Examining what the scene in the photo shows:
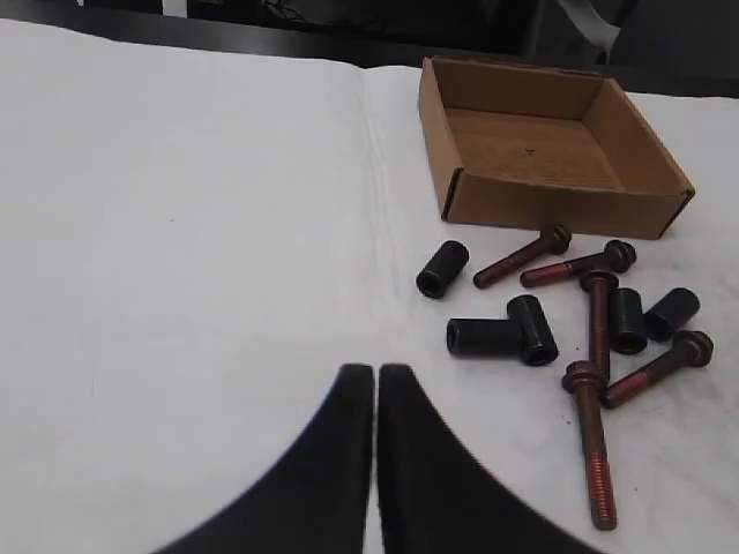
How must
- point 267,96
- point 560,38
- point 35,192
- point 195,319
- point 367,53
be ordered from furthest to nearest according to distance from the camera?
1. point 560,38
2. point 367,53
3. point 267,96
4. point 35,192
5. point 195,319

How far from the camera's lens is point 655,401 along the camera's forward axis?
0.916 feet

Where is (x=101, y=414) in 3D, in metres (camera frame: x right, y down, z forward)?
(-0.109, 0.066, 0.233)

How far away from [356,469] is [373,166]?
0.326m

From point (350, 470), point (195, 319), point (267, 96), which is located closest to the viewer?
point (350, 470)

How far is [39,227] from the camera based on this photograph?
0.997ft

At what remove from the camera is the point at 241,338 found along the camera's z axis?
0.270 m

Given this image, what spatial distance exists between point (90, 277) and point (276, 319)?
0.309ft

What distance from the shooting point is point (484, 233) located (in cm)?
35.5

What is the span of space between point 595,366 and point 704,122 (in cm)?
35.8

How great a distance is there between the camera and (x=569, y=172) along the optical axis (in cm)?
41.8

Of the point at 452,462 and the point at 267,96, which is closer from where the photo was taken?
the point at 452,462

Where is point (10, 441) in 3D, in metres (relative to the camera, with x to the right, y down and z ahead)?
(-0.138, 0.073, 0.221)

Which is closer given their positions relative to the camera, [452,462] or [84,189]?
[452,462]

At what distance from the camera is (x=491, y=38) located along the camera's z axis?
2.174 meters

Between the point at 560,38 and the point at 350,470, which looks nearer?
the point at 350,470

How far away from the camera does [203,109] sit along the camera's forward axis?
1.357 feet

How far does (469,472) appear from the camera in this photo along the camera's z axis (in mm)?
77

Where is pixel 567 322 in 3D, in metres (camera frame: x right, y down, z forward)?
(0.106, 0.038, 0.309)

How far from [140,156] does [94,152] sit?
0.027 m

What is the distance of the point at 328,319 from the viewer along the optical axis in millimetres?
287

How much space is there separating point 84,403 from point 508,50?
2162 millimetres

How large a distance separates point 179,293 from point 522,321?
172 mm
